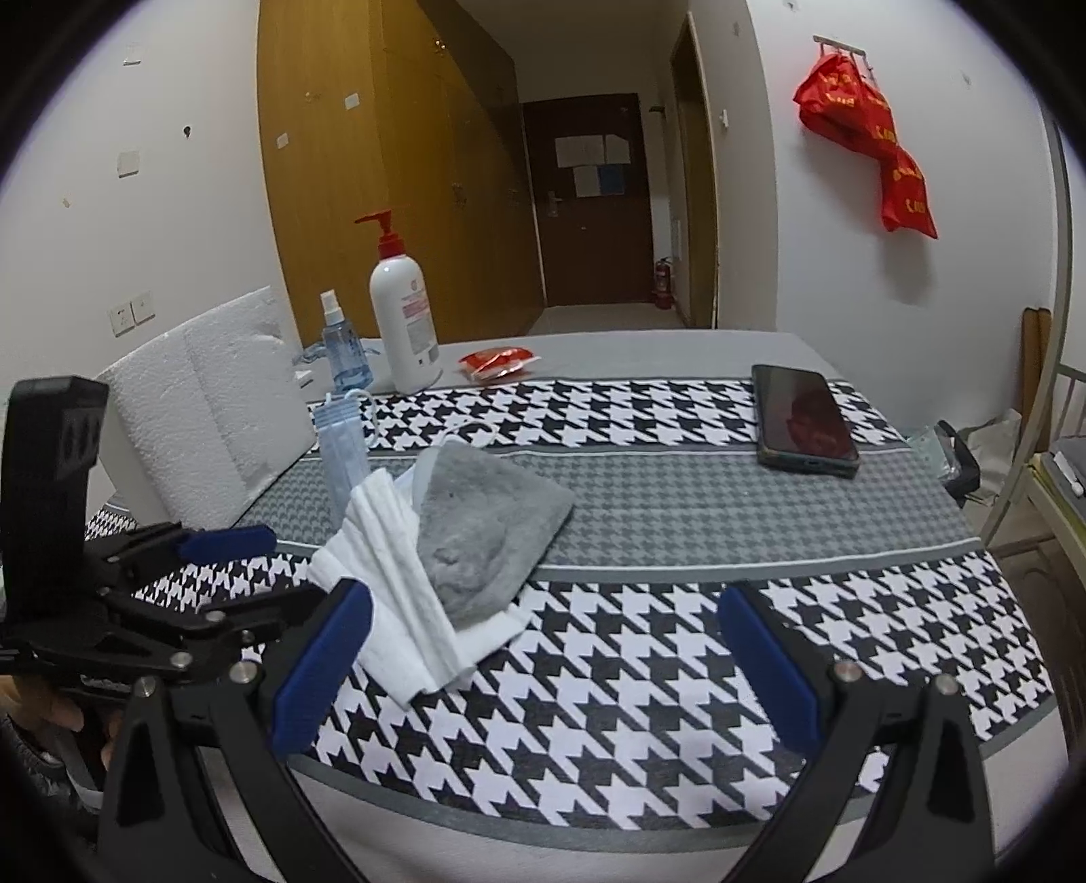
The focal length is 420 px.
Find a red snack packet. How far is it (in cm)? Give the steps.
Location: (495, 363)
Edge pixels: (465, 370), (533, 353)
Size in pixels = sqrt((533 - 465)^2 + (370 - 353)^2) = 70 px
Actual size ≈ 7.3 cm
Distance = focal length * actual size / size in pixels = 420 * 7.3 / 70 = 43.8 cm
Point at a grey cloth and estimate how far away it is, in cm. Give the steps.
Location: (488, 516)
Edge pixels: (420, 516), (534, 568)
Size in pixels = sqrt((534 - 420)^2 + (568 - 516)^2) = 125 px
Actual size ≈ 6.2 cm
Distance = focal length * actual size / size in pixels = 420 * 6.2 / 125 = 20.8 cm
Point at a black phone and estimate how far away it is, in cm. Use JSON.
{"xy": [805, 433], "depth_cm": 25.8}
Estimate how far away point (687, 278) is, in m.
2.58
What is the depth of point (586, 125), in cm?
276.4
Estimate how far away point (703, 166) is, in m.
1.98
